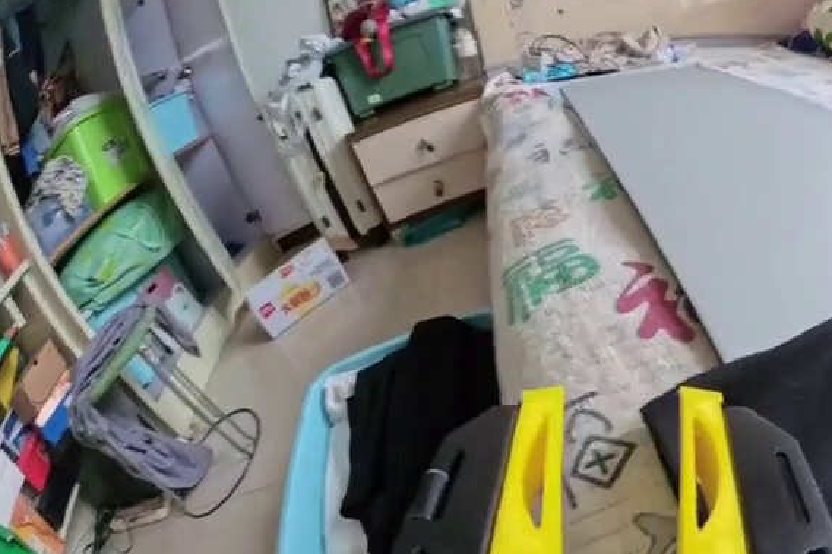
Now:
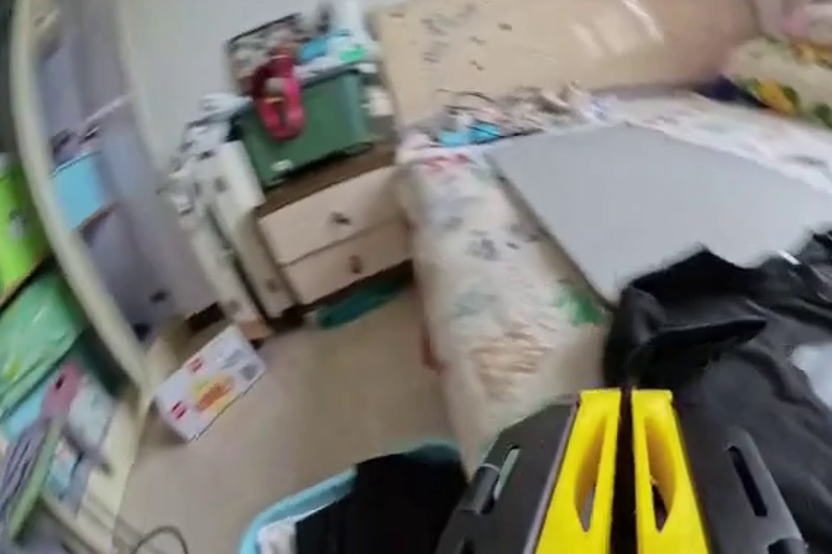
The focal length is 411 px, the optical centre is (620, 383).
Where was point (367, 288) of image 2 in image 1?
[449, 211]
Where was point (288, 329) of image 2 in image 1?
[374, 245]
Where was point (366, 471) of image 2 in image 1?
[420, 328]
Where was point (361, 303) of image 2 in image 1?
[442, 224]
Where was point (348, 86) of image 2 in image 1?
[439, 29]
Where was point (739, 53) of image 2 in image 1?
[821, 8]
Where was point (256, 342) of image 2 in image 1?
[343, 255]
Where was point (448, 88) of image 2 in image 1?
[532, 31]
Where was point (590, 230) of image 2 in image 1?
[620, 144]
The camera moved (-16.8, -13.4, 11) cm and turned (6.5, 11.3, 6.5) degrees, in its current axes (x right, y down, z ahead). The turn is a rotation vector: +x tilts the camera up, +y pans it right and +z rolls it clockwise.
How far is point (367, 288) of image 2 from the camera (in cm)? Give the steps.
In image 1: (449, 211)
Lens distortion: too large to triangulate
Depth ≈ 204.5 cm
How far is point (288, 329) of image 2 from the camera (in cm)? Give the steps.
In image 1: (374, 245)
Lens distortion: too large to triangulate
Depth ≈ 199.7 cm
